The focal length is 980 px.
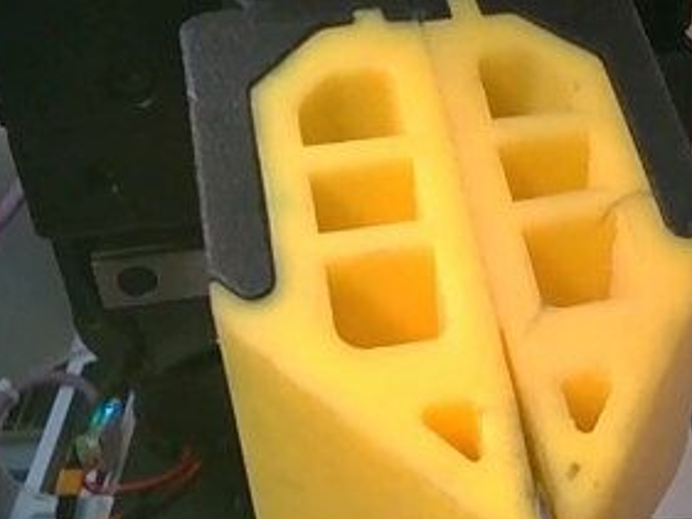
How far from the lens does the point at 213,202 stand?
97mm

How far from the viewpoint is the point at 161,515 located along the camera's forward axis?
453 millimetres

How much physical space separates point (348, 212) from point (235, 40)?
2.4cm

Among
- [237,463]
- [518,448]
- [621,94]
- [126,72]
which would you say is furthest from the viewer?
[237,463]

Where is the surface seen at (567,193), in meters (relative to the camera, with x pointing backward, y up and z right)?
(-0.103, 0.007, 0.024)

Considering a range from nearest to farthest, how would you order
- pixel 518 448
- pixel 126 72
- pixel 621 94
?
pixel 518 448 → pixel 621 94 → pixel 126 72

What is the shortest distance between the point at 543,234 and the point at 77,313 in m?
0.091

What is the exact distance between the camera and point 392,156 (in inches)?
3.89

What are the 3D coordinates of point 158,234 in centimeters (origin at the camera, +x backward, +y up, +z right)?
(-15.3, 0.3, -2.7)

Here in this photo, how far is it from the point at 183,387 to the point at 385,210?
1.171ft

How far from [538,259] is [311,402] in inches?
1.06

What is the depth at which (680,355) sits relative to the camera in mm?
88

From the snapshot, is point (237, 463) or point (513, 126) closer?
point (513, 126)

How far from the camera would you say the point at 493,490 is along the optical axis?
3.13 inches

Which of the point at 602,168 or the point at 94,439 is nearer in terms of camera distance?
the point at 602,168

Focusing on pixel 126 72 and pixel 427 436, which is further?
pixel 126 72

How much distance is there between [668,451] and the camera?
0.093 metres

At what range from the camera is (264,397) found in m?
0.090

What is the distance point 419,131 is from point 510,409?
0.032m

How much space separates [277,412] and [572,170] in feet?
0.132

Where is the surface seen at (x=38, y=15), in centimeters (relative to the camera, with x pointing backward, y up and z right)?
(-12.6, 2.9, -3.6)

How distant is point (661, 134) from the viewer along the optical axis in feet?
0.329

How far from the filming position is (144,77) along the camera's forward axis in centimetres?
13.4
